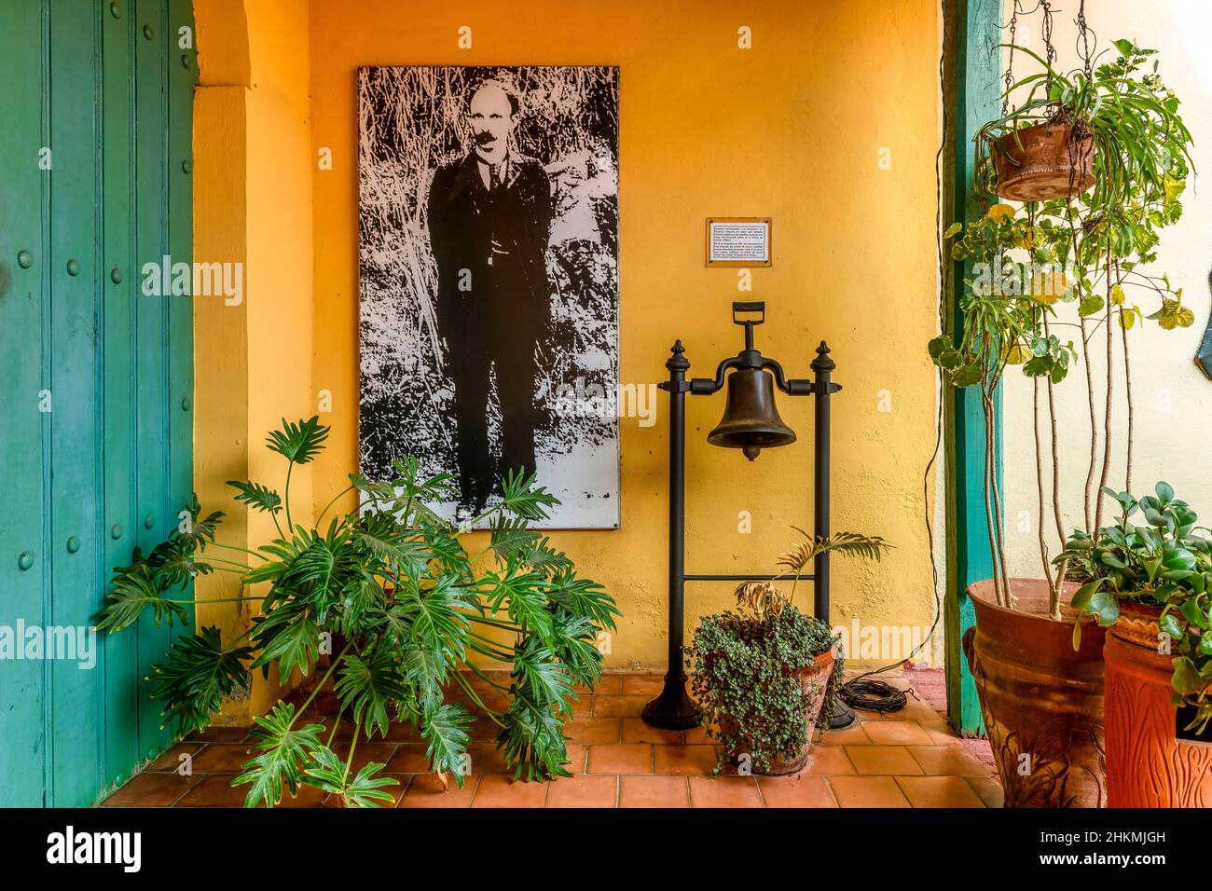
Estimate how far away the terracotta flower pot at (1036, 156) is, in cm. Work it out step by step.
Opposite edges: (991, 158), (1094, 158)
True span ≈ 29.0 cm
Apparent span = 1094 - 991 = 103 px
Focal length ≈ 690 px
Distance = focal length * true span / apparent span = 690 * 29.0 / 103 = 194.3 cm
